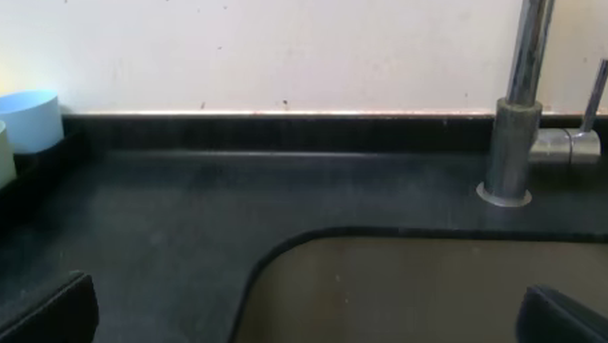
The surface at x=290, y=238 or the surface at x=454, y=336, which one's closer? Answer in a sentence. Answer: Measured from the camera, the closer of the surface at x=454, y=336 and the surface at x=290, y=238 is the surface at x=454, y=336.
If you measured from the camera, would the surface at x=26, y=127 or the surface at x=415, y=320 be closer? Answer in a sentence. Answer: Between the surface at x=26, y=127 and the surface at x=415, y=320, the one more in the foreground is the surface at x=415, y=320.
Range to the surface at x=166, y=184? Answer in a sentence. Answer: The surface at x=166, y=184 sits 18.3 inches from the camera.
Range to the surface at x=491, y=23? Answer in a sentence. Answer: The range from the camera to the surface at x=491, y=23 is 16.9 inches.
how far away is the surface at x=375, y=155 from the camera in this shot
Answer in a sentence. Answer: The surface at x=375, y=155 has a depth from the camera of 19.5 inches.
Measure the surface at x=415, y=320 to the surface at x=26, y=127, straight line. Answer in a sentence. Answer: The vector from the surface at x=415, y=320 to the surface at x=26, y=127 has a length of 16.8 inches.
